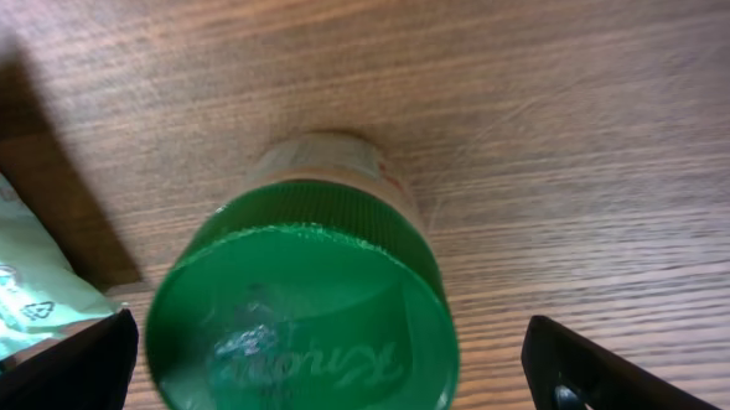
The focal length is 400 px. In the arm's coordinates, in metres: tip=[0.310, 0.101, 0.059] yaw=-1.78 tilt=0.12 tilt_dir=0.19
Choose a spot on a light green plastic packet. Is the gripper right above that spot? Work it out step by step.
Light green plastic packet: pixel (15, 294)
Where the gripper would land: (328, 334)
Offset right in the image ≈ -0.116 m
Offset up in the image ≈ -0.021 m (measured parallel to the ground, though from here the point appears above the landing spot)
Image right, in the arm's axes = (cos(yaw), sin(yaw)) = (cos(-1.78), sin(-1.78)) = (-0.208, -0.978)
Image up, in the arm's axes = (-sin(yaw), cos(yaw)) = (0.978, -0.208)
Move = offset right · image right + offset up · image up = -0.116 · (-0.208, -0.978) + (-0.021) · (0.978, -0.208) = (0.004, 0.118) m
Goal = tip + move = (0.310, 0.101) + (0.004, 0.118) = (0.314, 0.219) m
Length of the move = √(0.004² + 0.118²) = 0.118 m
Lined up (within 0.02 m)? 0.118 ≥ 0.02, so no
